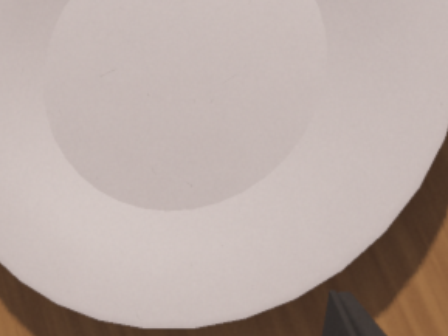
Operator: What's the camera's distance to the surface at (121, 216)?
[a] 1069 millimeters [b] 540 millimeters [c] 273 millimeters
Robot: c
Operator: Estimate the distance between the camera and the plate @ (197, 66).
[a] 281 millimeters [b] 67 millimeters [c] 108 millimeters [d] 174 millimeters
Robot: a
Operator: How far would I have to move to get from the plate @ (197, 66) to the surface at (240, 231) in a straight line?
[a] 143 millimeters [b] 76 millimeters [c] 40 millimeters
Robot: b
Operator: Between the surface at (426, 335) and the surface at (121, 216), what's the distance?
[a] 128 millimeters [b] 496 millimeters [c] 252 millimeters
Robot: a
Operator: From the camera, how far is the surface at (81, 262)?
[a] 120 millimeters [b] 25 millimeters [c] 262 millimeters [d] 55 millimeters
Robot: c
